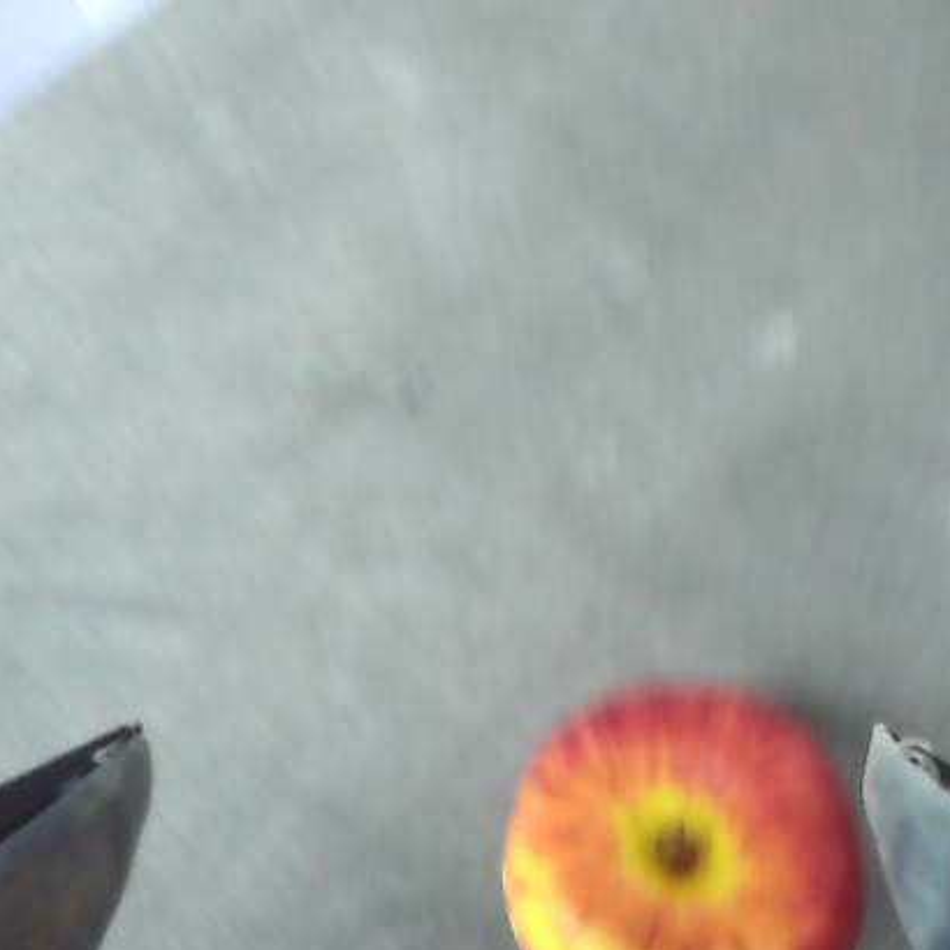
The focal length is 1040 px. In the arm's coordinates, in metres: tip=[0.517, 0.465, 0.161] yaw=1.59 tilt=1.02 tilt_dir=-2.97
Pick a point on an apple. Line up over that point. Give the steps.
Apple: pixel (687, 874)
Going straight down, the gripper lands at: (612, 906)
Offset right in the image ≈ 0.013 m
Offset up in the image ≈ 0.005 m
Image right, in the arm's axes = (cos(yaw), sin(yaw)) = (cos(1.59), sin(1.59)) = (-0.019, 1.000)
Image up, in the arm's axes = (-sin(yaw), cos(yaw)) = (-1.000, -0.019)
Move = offset right × image right + offset up × image up = 0.013 × (-0.019, 1.000) + 0.005 × (-1.000, -0.019) = (-0.005, 0.013) m
New position = tip + move = (0.517, 0.465) + (-0.005, 0.013) = (0.512, 0.478) m
Length of the move = √((-0.005)² + 0.013²) = 0.014 m
Lined up before moving (within 0.02 m)? 0.014 < 0.02, so yes
